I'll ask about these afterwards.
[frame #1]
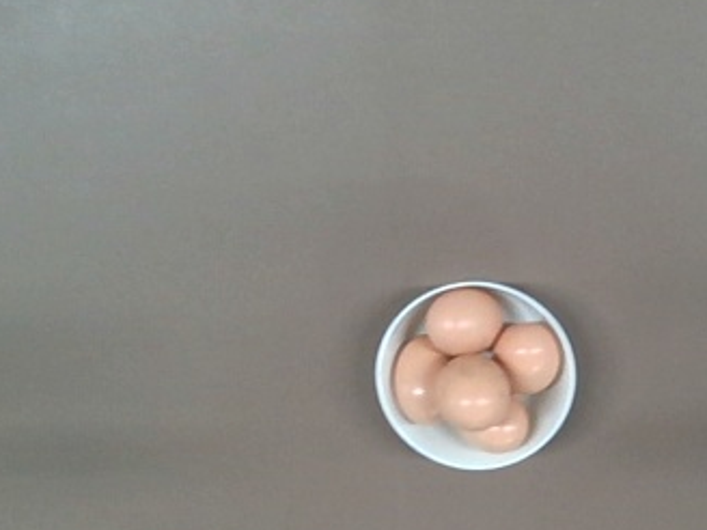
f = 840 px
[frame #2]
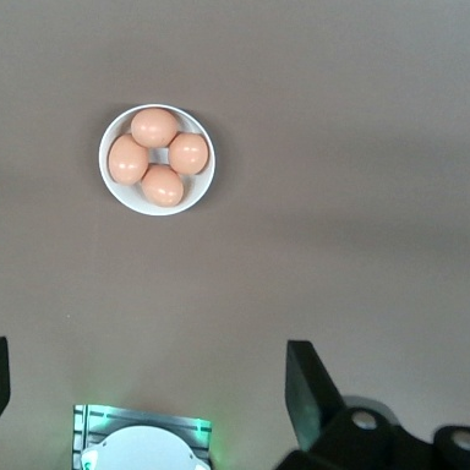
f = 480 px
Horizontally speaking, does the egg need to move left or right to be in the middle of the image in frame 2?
right
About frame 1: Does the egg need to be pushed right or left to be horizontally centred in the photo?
left
